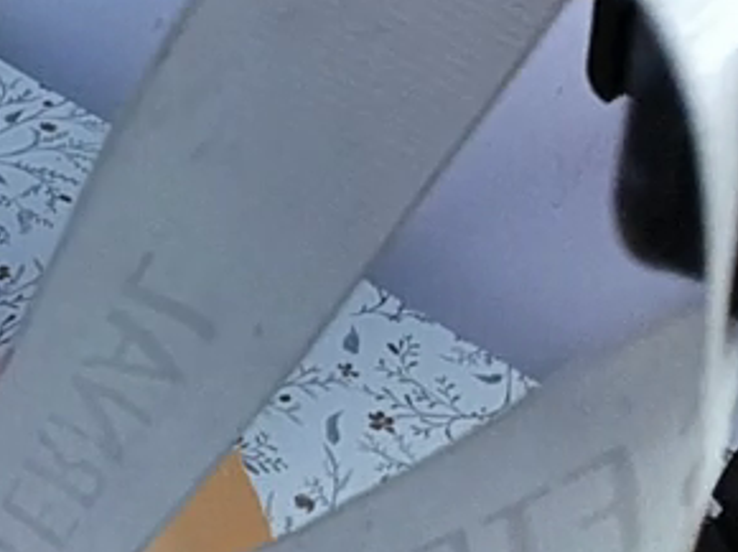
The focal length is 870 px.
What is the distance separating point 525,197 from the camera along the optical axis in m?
0.67

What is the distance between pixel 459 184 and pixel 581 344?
0.17 metres

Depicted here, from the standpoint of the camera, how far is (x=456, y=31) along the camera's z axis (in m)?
0.04

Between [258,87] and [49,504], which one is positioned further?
[49,504]

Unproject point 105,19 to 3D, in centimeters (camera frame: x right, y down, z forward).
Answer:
(-23.5, -23.2, 73.3)

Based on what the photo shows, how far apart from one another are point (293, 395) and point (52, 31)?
45.9 centimetres

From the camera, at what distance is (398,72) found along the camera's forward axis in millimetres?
46

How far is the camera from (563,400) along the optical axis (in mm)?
66

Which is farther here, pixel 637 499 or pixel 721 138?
pixel 637 499

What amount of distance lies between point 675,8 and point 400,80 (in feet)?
0.06

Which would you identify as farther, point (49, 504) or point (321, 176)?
point (49, 504)

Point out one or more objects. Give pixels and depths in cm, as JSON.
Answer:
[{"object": "ribbon", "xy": [263, 288], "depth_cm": 5.6}]

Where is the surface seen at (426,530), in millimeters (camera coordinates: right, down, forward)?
(5, 21, 71)

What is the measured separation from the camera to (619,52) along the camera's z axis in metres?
0.13

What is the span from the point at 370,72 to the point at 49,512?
0.170ft

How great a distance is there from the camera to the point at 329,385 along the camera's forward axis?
0.54m

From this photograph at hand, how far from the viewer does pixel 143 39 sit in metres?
0.73

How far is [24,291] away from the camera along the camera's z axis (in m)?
0.48
